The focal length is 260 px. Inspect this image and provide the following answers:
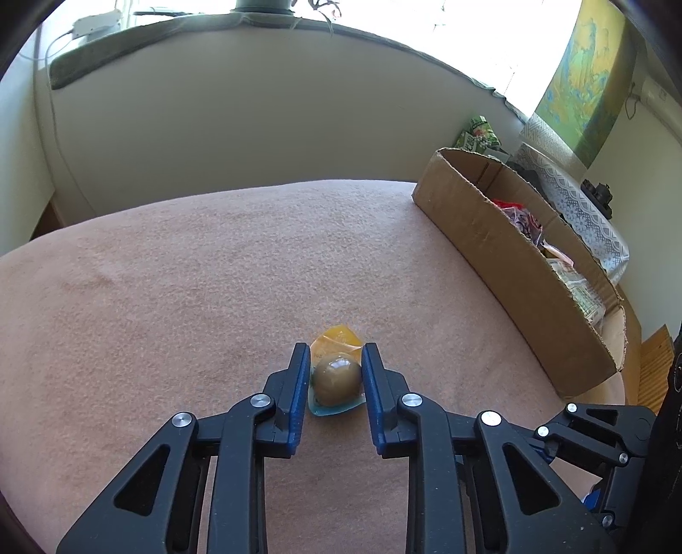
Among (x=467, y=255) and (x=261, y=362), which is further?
(x=467, y=255)

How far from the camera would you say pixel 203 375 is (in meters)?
0.115

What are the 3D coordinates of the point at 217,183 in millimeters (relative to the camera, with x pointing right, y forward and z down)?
(-287, 556, -242)

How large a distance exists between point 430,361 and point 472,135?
0.854 m

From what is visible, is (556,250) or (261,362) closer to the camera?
(261,362)

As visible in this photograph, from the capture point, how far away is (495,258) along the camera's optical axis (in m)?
0.186

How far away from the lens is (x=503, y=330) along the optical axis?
179 mm

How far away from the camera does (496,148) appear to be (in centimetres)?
67.0

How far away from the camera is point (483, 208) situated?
17.7 centimetres

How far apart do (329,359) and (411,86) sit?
2.350ft

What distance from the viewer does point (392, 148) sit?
2.265ft

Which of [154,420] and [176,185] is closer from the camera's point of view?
[154,420]

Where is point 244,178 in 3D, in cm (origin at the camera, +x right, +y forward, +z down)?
(-22.7, 58.3, -25.7)

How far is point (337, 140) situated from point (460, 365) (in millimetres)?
624

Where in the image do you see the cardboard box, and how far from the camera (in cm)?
[512,272], 17.4 cm

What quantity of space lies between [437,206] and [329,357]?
7.01 inches

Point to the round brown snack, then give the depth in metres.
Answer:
(336, 381), 0.112 metres

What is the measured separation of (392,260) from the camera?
19.4 centimetres

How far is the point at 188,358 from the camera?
118 millimetres
